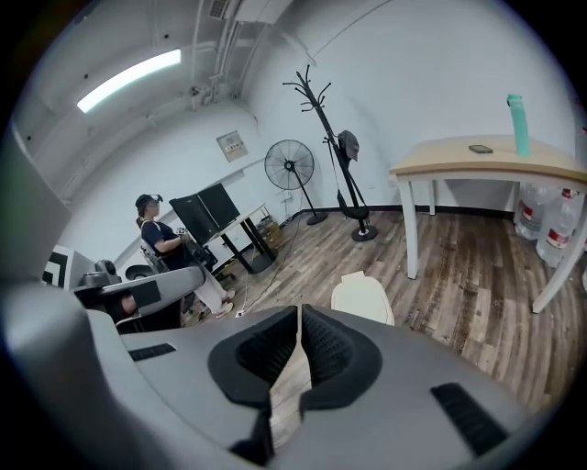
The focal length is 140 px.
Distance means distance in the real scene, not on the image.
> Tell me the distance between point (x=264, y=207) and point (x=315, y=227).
1.30 meters.
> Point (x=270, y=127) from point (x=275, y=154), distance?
0.94 meters.
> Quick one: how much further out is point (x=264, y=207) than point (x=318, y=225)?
0.63 meters.
